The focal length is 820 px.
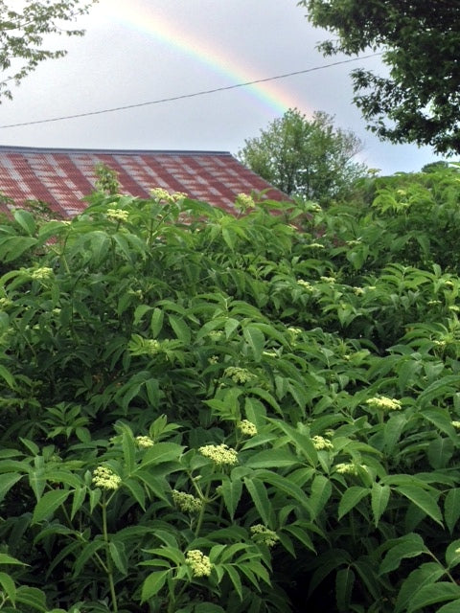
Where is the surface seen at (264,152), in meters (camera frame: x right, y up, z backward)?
(1.48, 6.49, -34.75)

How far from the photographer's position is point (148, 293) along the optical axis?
2705 millimetres

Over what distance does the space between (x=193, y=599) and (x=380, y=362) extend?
1.00 metres

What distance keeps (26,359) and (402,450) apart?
1.31 metres

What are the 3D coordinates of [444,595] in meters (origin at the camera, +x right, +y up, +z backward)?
(0.43, -0.58, -1.65)

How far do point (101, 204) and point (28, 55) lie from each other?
2522cm

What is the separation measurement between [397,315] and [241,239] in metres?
0.75

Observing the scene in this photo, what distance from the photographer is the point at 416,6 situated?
18828 millimetres

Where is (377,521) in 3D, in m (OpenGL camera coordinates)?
(0.31, -0.46, -1.75)

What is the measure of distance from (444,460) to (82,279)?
1.30m

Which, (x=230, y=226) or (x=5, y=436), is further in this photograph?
(x=230, y=226)

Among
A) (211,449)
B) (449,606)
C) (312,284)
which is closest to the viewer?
(449,606)

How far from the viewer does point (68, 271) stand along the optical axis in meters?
2.70

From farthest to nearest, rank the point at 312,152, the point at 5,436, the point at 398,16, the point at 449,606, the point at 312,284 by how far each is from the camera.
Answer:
the point at 312,152 > the point at 398,16 > the point at 312,284 > the point at 5,436 > the point at 449,606

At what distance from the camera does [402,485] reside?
1.90 metres

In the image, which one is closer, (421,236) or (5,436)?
(5,436)

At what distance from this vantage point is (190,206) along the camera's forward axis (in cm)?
290

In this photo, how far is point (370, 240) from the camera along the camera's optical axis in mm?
4109

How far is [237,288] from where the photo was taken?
129 inches

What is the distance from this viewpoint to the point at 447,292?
3432 mm

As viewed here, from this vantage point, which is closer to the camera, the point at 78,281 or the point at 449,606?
the point at 449,606

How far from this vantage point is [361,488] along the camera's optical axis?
1.84 m

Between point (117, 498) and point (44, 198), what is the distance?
10637 mm
